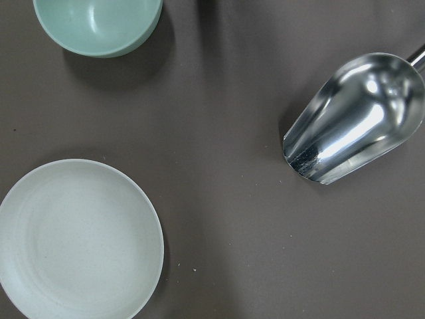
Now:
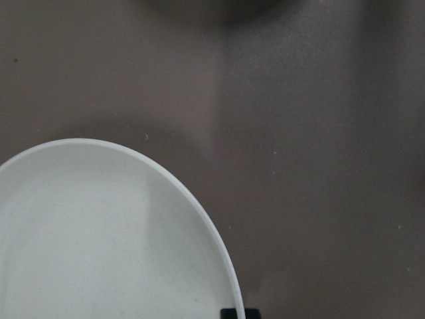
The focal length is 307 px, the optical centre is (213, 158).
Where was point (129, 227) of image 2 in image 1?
[106, 209]
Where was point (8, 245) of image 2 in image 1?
[40, 236]
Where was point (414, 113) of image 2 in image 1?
[239, 117]
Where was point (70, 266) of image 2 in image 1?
[79, 238]
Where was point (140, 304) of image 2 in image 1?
[123, 248]
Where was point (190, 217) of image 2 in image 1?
[137, 196]
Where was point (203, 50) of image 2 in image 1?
[124, 104]
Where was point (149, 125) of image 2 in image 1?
[104, 152]
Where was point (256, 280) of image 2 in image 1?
[179, 220]
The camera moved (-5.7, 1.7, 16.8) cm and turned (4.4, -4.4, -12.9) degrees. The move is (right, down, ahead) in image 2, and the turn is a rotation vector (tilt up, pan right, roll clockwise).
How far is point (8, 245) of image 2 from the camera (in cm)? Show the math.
Match in image 1: (40, 236)
Lens distortion: small
Without the rotation = (40, 236) rotated by (-4.4, 4.4, 12.9) degrees = (52, 220)
Shift in x = 52 - 8 = 44 px
Pixels from centre = 52 - 213 = -161 px
Depth = (focal length * move right - pixels from centre * move ahead) / shift = (307 * (-5.7) - (-161) * 16.8) / 44 = (-1749.9 - (-2704.8)) / 44 = 954.9 / 44 = 21.7 cm
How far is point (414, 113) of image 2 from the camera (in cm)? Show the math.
Match in image 1: (239, 117)
Lens distortion: small
Without the rotation = (239, 117) rotated by (-4.4, 4.4, 12.9) degrees = (268, 150)
Shift in x = 268 - 414 = -146 px
Pixels from centre = 268 - 213 = 55 px
Depth = (focal length * move right - pixels from centre * move ahead) / shift = (307 * (-5.7) - 55 * 16.8) / (-146) = (-1749.9 - 924) / (-146) = -2673.9 / (-146) = 18.3 cm
